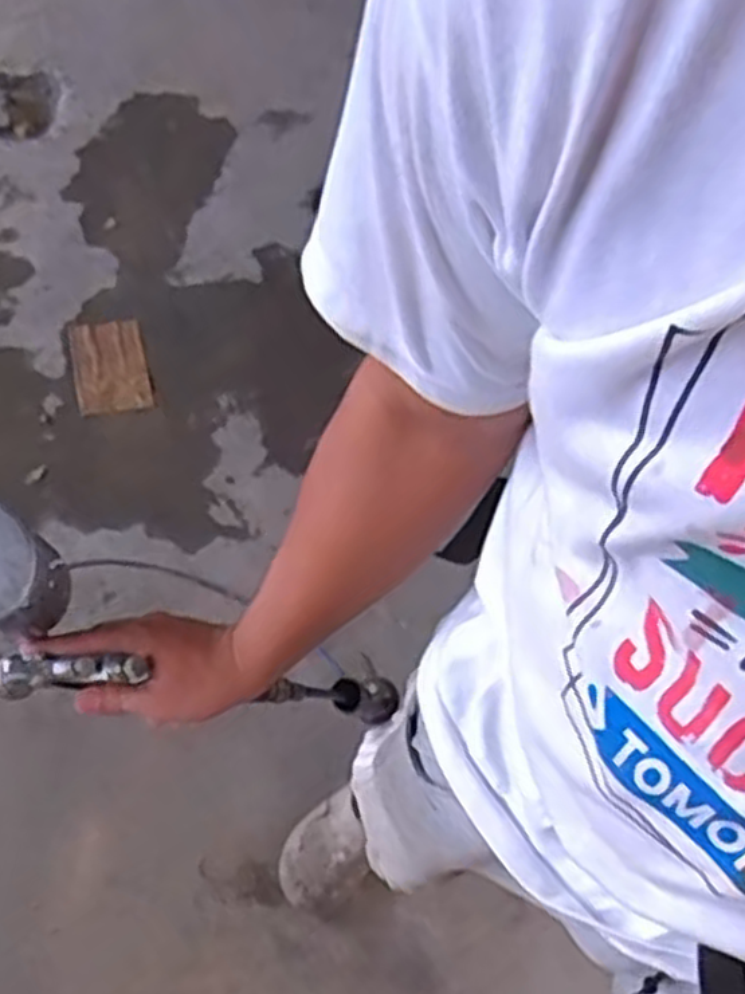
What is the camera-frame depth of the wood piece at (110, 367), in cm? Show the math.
Edge pixels: (104, 322), (116, 413)
True size across the line of sight ≈ 17.6 cm
Size in pixels = √((116 − 104)² + (413 − 322)²) = 92 px
Focal length ≈ 950 px
Depth = focal length × true size / size in pixels = 950 × 17.6 / 92 = 181.7 cm
